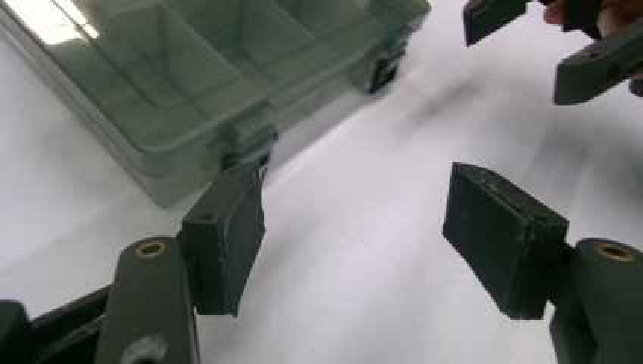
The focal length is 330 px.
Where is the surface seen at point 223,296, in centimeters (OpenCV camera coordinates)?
(-2.1, 2.5, 7.2)

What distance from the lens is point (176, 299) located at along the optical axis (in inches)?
2.12

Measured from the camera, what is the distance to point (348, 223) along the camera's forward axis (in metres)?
0.164

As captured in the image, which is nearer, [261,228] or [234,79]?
[261,228]

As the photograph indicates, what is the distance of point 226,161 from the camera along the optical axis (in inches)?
5.14

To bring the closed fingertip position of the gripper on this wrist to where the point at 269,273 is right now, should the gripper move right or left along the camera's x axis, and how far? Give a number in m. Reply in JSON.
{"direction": "left", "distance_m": 0.032}

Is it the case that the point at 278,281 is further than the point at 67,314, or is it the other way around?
the point at 278,281

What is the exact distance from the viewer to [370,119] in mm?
207

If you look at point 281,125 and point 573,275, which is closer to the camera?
point 573,275

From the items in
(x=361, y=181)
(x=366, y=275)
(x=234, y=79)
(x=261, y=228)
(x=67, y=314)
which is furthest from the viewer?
(x=361, y=181)

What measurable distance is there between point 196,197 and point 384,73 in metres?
0.134

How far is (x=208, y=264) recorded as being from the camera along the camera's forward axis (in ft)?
0.230

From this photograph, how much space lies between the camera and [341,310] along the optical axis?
0.463 ft

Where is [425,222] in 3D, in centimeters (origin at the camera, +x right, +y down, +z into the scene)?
(5.7, 2.2, 18.0)

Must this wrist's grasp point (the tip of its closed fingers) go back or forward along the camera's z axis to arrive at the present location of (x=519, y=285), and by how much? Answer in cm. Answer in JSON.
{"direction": "back", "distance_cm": 4.0}

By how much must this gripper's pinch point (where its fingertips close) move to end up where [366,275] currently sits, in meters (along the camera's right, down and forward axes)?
(0.011, 0.041, 0.041)

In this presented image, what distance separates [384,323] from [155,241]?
11.0 cm

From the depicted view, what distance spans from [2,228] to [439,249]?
18.6 cm

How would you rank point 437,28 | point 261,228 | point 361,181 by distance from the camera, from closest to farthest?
point 261,228 → point 361,181 → point 437,28

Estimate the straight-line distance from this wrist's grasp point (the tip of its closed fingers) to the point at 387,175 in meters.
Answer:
0.082

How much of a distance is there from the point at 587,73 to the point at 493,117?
12.4 centimetres

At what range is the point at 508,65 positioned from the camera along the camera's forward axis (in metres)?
0.303

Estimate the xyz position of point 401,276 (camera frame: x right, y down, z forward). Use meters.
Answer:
(0.038, 0.046, 0.158)

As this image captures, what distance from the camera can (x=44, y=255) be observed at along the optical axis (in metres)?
0.116

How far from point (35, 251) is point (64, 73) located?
2.50 inches

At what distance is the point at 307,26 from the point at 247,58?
0.049 metres

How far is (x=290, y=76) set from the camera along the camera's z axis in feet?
0.468
